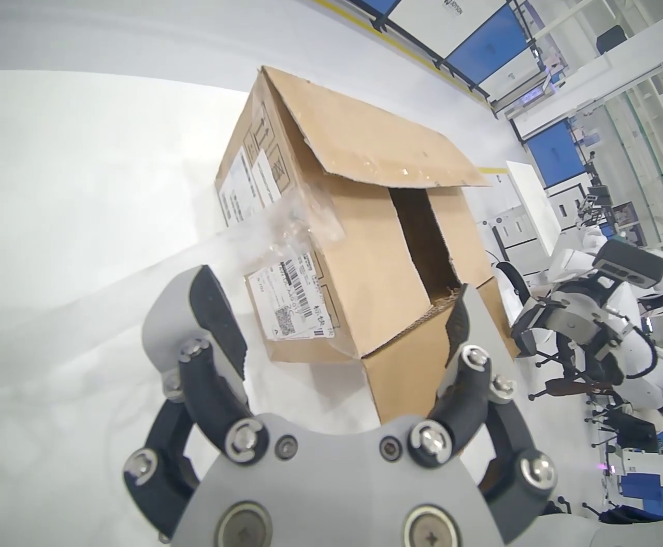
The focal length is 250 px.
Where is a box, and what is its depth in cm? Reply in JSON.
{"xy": [378, 247], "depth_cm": 21.9}
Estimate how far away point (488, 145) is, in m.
3.786
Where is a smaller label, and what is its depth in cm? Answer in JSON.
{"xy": [286, 291], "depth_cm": 21.8}
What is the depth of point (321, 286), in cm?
18.1
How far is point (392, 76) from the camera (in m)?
2.343
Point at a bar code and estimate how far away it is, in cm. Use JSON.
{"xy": [304, 308], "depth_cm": 20.4}
